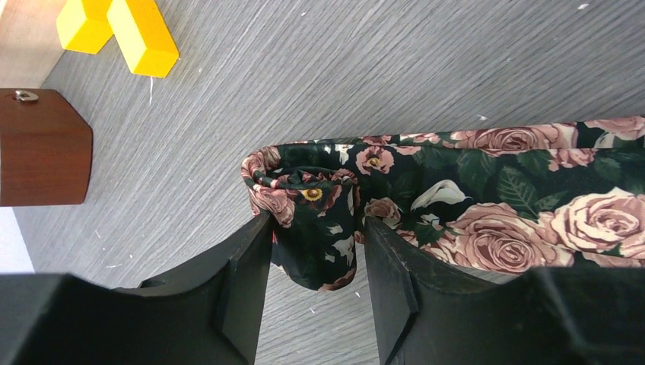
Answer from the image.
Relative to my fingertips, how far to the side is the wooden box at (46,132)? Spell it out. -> Left by twenty-four centimetres.
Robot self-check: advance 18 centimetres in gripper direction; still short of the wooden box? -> No.
